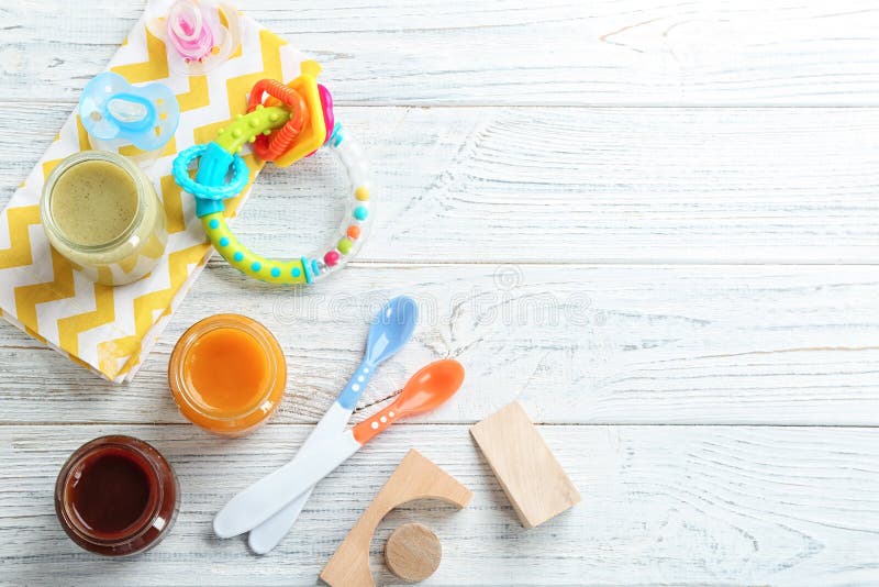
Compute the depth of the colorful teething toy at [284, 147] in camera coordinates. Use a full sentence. The estimated depth of the colorful teething toy at [284, 147] from the camera is 66.8 cm.
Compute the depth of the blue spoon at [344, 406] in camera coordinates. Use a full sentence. The estimated depth of the blue spoon at [344, 406] from the camera is 67.3 cm.
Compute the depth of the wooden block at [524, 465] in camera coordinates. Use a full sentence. The estimated depth of the wooden block at [524, 465] from the camera is 67.2 cm.
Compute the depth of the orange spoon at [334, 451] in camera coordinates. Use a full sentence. The estimated depth of the orange spoon at [334, 451] from the camera is 66.7 cm.
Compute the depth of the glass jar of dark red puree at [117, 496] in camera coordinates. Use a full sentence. The estimated depth of the glass jar of dark red puree at [117, 496] from the camera is 63.4 cm.
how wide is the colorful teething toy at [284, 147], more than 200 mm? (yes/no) no
